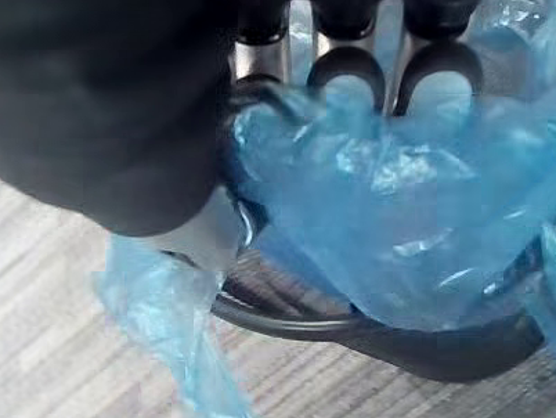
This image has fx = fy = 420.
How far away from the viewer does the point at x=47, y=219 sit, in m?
Looks like 0.818 metres.
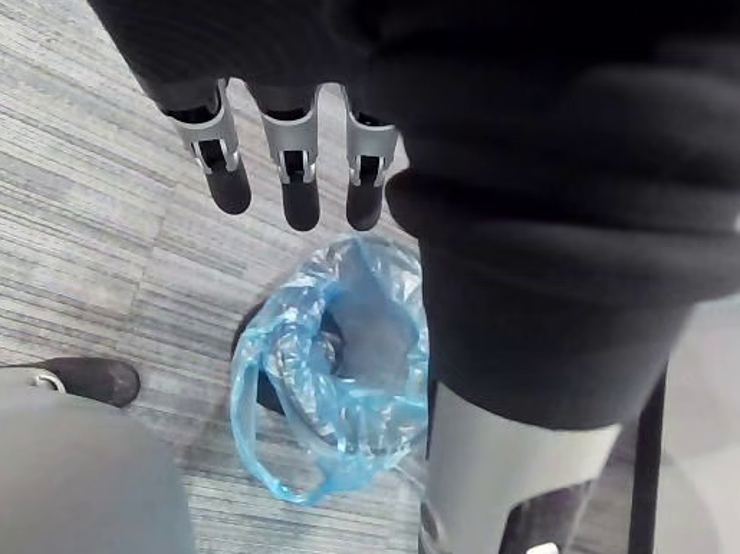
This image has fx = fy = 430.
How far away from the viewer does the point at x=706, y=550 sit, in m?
Looks like 0.803 metres.
